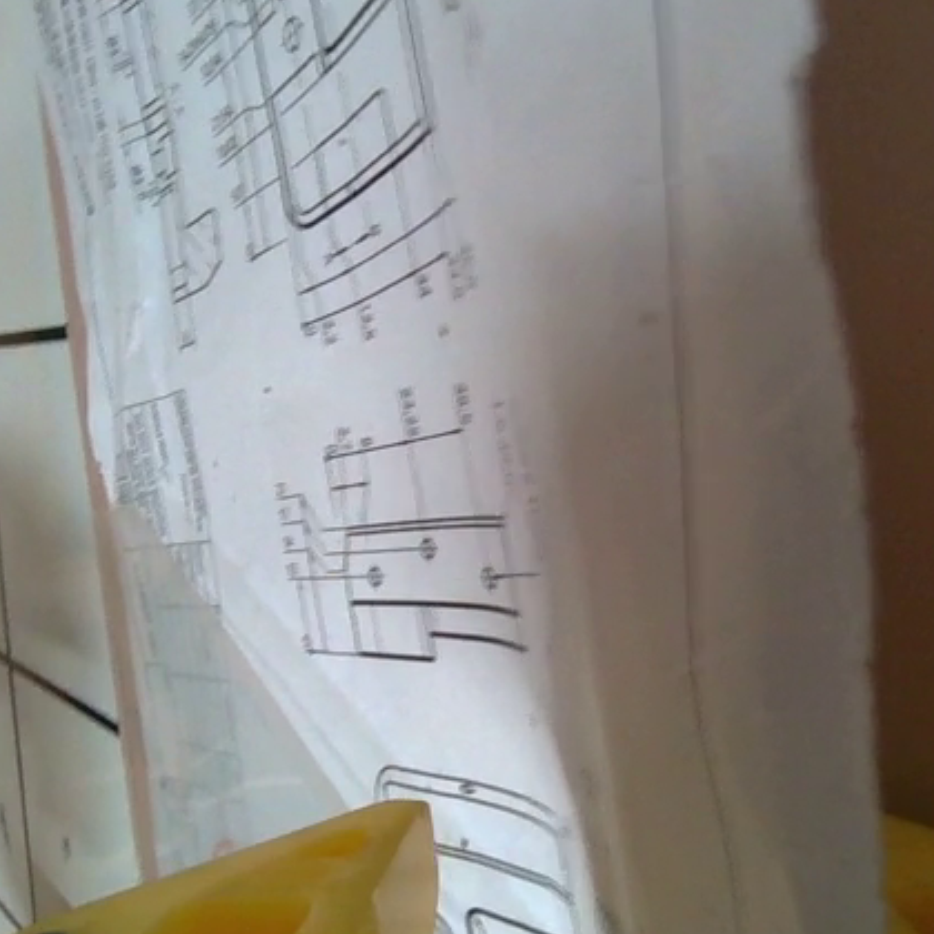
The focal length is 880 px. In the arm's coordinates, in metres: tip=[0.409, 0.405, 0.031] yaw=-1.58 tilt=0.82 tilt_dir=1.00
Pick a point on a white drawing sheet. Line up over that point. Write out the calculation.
White drawing sheet: pixel (414, 307)
Spot straight below the gripper: (614, 833)
Offset right in the picture: about -0.031 m
Offset up in the picture: about 0.061 m
Picture right, in the arm's axes = (cos(yaw), sin(yaw)) = (cos(-1.58), sin(-1.58)) = (-0.009, -1.000)
Picture up, in the arm's axes = (-sin(yaw), cos(yaw)) = (1.000, -0.009)
Move = offset right * picture right + offset up * picture up = -0.031 * (-0.009, -1.000) + 0.061 * (1.000, -0.009) = (0.061, 0.030) m
New position = tip + move = (0.409, 0.405) + (0.061, 0.030) = (0.470, 0.435) m
Length of the move = sqrt(0.061^2 + 0.030^2) = 0.068 m
Already lined up (within 0.02 m)? 0.068 >= 0.02, so no
